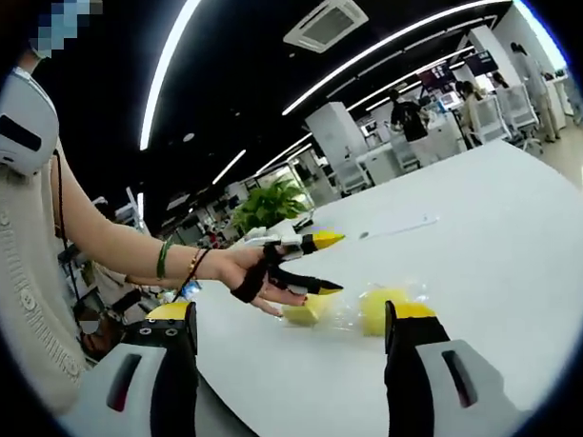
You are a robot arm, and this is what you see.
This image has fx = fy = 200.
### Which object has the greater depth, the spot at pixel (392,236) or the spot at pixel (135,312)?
The spot at pixel (135,312)

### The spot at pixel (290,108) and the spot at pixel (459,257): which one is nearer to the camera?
The spot at pixel (459,257)

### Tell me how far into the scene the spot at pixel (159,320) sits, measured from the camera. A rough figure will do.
Approximately 0.08 metres

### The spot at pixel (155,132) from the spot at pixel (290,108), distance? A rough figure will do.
Approximately 2.93 metres

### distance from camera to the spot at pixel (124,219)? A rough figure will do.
Approximately 2.05 metres

